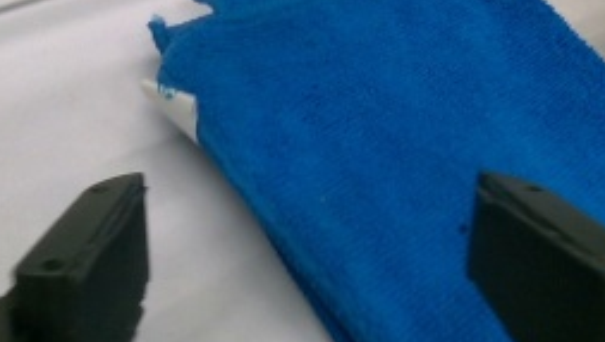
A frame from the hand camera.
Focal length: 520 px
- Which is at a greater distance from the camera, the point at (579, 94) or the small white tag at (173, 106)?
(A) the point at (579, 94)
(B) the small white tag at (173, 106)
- A
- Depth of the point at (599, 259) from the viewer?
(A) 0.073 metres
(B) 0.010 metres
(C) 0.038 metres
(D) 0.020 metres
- A
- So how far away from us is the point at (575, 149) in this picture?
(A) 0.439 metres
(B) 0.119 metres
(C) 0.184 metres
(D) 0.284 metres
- C
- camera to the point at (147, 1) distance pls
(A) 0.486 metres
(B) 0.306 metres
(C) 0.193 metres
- C
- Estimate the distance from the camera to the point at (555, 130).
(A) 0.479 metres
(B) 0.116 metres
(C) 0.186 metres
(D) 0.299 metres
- C
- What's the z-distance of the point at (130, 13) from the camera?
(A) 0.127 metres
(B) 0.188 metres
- B
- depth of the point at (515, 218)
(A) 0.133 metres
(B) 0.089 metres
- B
